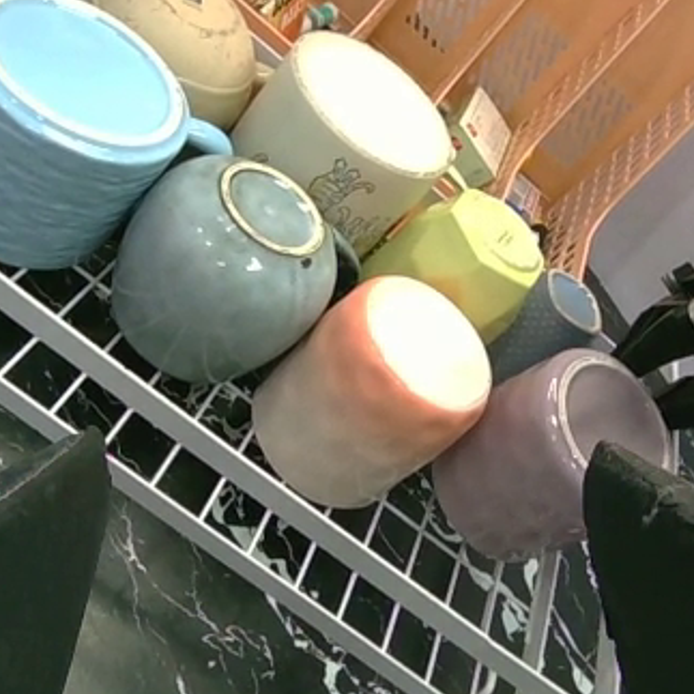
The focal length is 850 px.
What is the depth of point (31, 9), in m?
0.352
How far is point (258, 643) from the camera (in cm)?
40.2
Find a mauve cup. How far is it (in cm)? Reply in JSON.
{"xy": [508, 484], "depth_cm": 38.7}
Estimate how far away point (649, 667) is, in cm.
11.4
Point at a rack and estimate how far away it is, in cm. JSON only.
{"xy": [465, 628], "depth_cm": 33.7}
